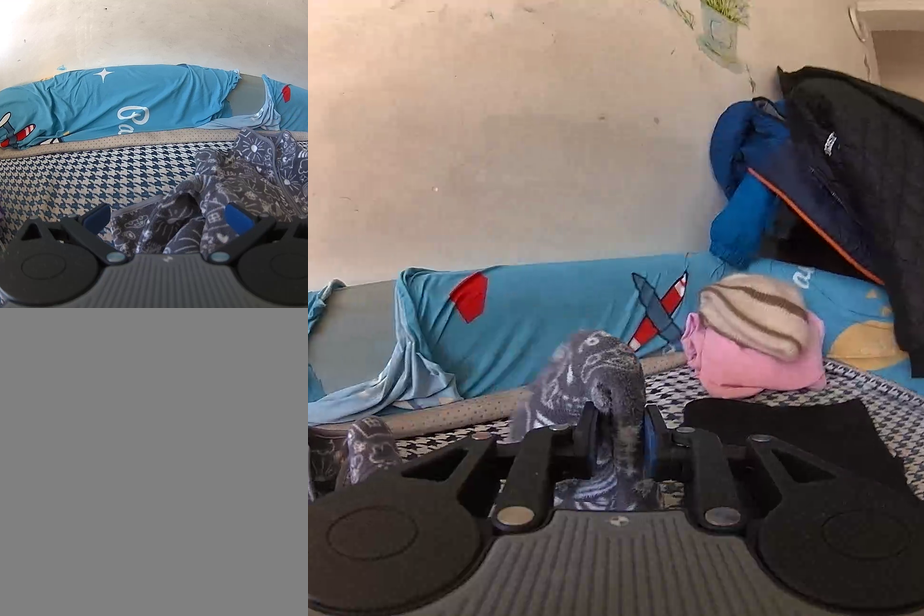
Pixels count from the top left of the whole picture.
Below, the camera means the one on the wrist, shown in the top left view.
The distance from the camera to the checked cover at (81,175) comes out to 33.0 cm.
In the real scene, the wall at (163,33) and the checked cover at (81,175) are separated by 41.5 cm, point to point.
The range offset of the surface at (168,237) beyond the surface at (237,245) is 12.3 cm.
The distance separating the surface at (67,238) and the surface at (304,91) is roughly 75.2 cm.
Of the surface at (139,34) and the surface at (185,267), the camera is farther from the surface at (139,34).
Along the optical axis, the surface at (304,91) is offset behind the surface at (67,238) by 36.5 cm.
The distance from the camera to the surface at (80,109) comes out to 39.9 cm.
